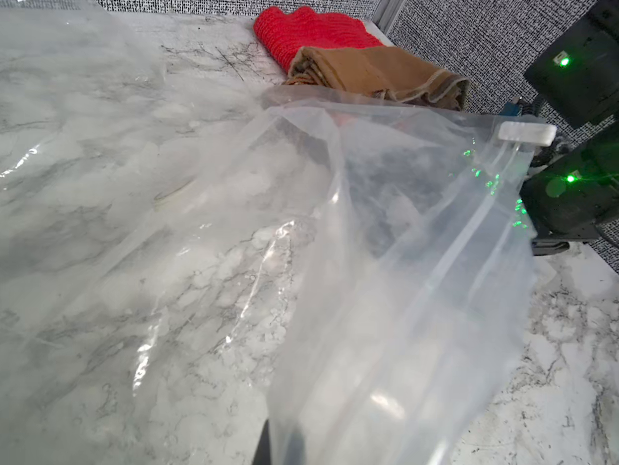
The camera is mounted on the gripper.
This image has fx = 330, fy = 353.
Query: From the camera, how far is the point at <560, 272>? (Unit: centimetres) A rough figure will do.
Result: 47cm
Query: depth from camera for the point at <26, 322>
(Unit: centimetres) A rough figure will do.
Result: 19cm
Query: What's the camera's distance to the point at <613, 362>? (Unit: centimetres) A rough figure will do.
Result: 42cm
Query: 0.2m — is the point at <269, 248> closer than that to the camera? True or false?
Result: False
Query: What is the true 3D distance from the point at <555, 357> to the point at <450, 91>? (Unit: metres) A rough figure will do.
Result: 0.33m
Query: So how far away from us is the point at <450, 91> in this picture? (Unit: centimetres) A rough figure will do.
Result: 48cm
